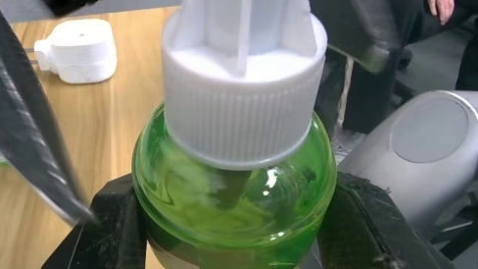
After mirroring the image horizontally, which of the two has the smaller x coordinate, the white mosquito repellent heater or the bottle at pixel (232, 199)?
The bottle.
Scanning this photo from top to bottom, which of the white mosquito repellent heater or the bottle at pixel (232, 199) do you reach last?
The bottle.
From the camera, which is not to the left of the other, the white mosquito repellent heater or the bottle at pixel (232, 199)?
The bottle.
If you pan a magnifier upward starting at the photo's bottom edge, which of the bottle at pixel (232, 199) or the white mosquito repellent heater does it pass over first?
The bottle.
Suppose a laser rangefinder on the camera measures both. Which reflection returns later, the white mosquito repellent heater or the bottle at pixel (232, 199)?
The white mosquito repellent heater.
